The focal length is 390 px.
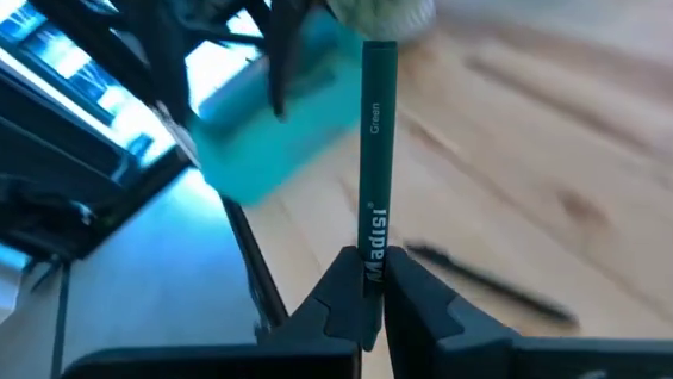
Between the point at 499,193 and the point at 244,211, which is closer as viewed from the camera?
the point at 499,193

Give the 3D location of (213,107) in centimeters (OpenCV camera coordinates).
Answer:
(-18.4, -12.2, 58.3)

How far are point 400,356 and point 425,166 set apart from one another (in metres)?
0.33

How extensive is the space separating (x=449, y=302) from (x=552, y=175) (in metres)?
0.30

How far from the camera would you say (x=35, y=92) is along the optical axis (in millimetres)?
2582

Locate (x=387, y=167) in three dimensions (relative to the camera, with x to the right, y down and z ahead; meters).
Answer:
(0.012, -0.005, 0.093)

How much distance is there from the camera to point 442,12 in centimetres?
53.2

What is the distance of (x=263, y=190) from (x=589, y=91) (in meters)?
0.36

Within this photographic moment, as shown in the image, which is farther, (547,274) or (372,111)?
(547,274)

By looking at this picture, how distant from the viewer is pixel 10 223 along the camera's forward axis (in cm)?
56.5

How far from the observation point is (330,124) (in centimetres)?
48.6

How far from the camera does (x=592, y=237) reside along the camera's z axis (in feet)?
0.91

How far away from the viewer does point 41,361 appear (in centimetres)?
207.6

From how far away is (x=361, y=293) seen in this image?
3.04 inches

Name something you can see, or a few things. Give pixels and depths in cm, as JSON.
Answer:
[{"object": "dark green pencil", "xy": [375, 151], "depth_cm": 9.2}, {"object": "shaft", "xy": [373, 260], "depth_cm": 9.7}]

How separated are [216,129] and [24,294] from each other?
299.8 centimetres

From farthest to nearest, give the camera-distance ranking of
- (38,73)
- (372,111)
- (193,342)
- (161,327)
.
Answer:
(38,73) > (161,327) > (193,342) > (372,111)

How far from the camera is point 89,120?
133.54 inches
